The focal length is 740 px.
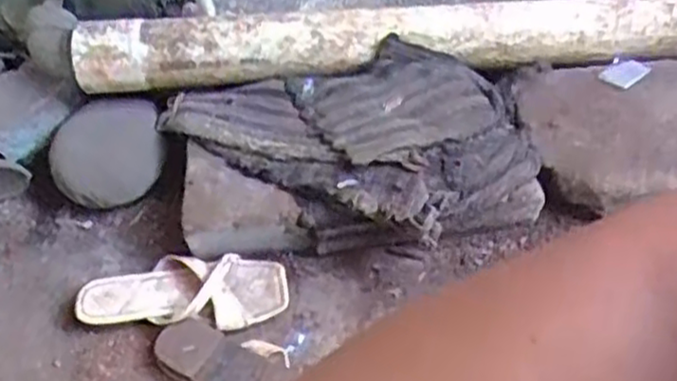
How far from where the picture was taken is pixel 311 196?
0.861 metres

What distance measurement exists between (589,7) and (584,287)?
858 millimetres

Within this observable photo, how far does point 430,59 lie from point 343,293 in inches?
13.19

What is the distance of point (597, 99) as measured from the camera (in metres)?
0.940

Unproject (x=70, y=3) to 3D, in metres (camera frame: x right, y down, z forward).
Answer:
(-0.399, -0.279, 1.106)

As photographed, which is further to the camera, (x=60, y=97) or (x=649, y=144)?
(x=60, y=97)

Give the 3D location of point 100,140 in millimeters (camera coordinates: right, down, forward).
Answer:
(-326, -68, 1015)

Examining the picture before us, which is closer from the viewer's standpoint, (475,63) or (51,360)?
(51,360)

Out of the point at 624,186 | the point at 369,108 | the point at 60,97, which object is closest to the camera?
the point at 624,186

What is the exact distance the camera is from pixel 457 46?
1000 millimetres

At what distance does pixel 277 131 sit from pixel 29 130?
0.367 metres

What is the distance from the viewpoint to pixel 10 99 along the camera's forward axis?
1.032 m

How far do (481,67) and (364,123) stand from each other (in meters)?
0.205

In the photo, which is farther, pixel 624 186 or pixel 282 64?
pixel 282 64

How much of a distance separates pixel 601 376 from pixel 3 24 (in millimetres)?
1118

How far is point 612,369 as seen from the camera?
198mm

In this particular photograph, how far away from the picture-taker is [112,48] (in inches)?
38.40

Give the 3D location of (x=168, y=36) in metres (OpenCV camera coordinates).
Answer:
(-0.226, -0.205, 0.987)

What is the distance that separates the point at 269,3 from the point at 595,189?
0.546 metres

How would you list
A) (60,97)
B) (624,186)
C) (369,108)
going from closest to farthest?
(624,186)
(369,108)
(60,97)

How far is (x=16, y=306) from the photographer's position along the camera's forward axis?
91.6cm

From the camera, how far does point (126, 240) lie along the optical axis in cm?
99.1

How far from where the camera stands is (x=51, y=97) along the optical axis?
104.2 cm
